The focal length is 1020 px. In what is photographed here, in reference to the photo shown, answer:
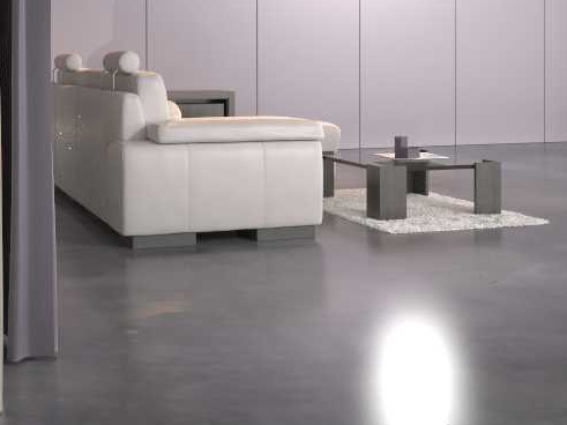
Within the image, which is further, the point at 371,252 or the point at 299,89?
the point at 299,89

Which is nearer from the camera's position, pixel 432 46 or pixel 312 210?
pixel 312 210

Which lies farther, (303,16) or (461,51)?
(461,51)

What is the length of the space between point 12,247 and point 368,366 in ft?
3.26

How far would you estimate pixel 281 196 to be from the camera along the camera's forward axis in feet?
15.1

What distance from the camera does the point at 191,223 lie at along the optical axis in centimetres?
449

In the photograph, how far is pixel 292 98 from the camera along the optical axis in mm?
9107

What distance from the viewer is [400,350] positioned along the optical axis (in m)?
2.94

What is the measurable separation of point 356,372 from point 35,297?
2.86 feet

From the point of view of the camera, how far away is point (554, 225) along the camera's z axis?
5.10 m

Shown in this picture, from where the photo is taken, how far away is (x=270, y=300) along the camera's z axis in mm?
3517

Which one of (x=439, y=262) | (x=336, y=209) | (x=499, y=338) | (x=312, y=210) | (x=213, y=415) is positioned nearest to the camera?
(x=213, y=415)

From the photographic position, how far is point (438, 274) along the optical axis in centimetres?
396

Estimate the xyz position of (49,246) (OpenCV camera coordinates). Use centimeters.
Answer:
(-63, 9, 276)

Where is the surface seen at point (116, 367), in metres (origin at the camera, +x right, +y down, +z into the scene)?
(-0.44, 0.40, 2.76)

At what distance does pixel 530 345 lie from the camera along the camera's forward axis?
9.83 feet

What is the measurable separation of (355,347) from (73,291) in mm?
1154

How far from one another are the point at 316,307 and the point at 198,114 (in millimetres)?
5132

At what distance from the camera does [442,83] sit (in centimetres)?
964

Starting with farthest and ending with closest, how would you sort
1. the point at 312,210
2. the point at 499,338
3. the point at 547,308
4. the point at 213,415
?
1. the point at 312,210
2. the point at 547,308
3. the point at 499,338
4. the point at 213,415

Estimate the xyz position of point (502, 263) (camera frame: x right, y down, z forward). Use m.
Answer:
(0.87, 0.20, 4.16)

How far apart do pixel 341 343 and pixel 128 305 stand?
31.8 inches

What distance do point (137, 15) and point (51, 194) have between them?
599 cm
